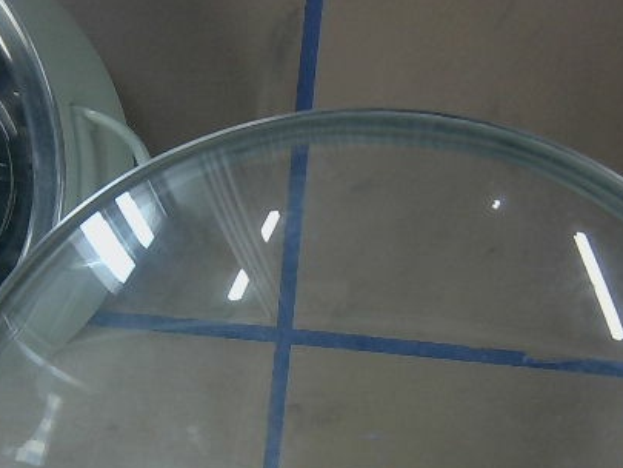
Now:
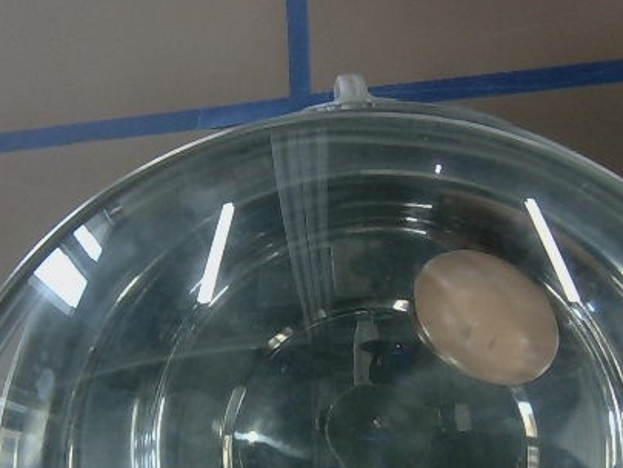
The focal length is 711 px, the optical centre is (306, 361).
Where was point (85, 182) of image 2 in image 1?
out of view
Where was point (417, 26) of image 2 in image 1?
out of view
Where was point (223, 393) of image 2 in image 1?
out of view
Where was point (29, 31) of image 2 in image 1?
out of view
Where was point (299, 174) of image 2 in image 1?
out of view
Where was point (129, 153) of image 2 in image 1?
out of view
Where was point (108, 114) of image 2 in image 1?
out of view
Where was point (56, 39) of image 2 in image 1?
out of view
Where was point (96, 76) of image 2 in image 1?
out of view
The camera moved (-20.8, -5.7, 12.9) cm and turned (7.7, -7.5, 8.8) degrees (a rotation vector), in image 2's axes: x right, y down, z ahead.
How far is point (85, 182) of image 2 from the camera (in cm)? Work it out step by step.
In image 1: out of view, so can't triangulate
Depth by eye ≈ 35.4 cm
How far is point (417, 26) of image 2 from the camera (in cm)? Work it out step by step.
In image 1: out of view, so can't triangulate
Depth by eye ≈ 32.8 cm
